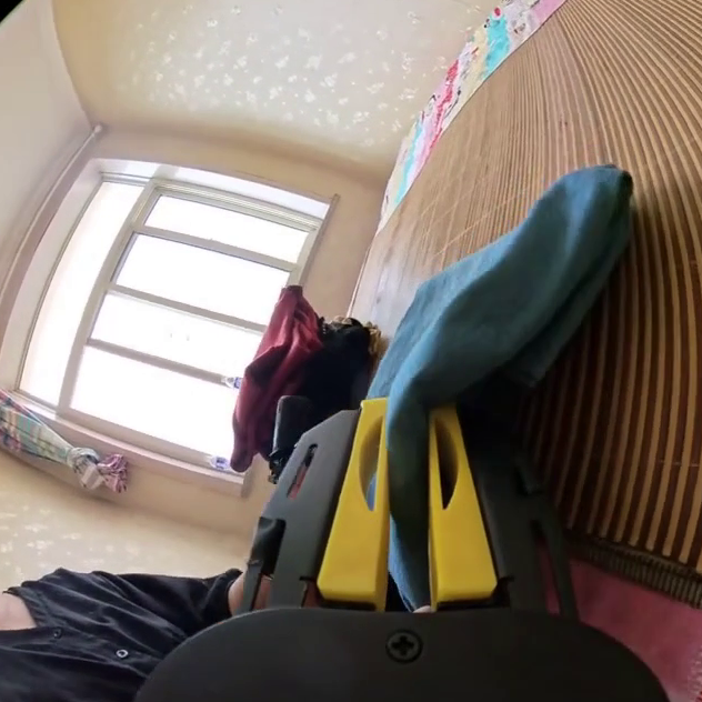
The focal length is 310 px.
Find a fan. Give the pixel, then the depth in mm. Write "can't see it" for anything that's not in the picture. can't see it
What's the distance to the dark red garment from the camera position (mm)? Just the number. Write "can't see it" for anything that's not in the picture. 568
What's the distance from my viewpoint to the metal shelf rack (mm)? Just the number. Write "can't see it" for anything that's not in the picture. can't see it
